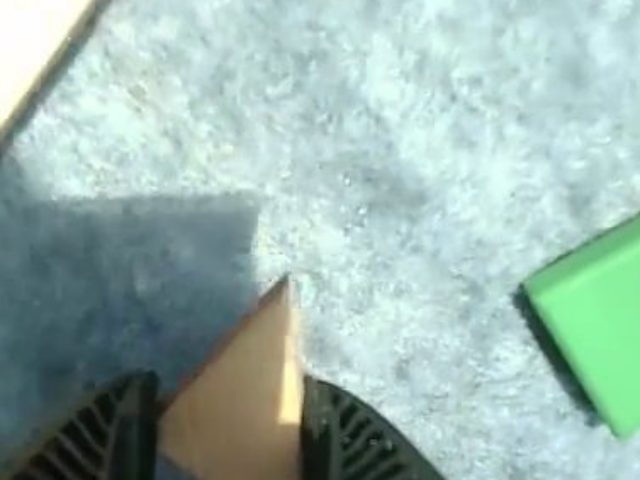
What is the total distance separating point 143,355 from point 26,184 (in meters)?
0.040

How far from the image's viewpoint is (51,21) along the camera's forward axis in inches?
4.48

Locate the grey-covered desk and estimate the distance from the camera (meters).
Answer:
[452,51], 0.127 meters

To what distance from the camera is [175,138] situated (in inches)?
5.13

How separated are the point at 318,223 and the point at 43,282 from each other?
0.053 meters

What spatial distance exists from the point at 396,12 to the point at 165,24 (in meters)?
0.037

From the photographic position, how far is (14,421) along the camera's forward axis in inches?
5.98

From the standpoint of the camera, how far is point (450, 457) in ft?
0.521

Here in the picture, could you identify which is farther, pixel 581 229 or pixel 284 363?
pixel 581 229

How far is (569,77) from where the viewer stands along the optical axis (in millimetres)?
129

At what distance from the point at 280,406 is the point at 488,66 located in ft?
0.210

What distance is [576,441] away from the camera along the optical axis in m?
0.159

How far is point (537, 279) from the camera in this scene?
0.139 metres

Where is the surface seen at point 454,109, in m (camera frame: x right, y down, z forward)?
(0.022, -0.022, 0.131)

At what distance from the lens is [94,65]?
12.5 centimetres

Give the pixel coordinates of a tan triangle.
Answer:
[240,448]

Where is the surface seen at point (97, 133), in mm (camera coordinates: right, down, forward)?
(-38, -18, 129)
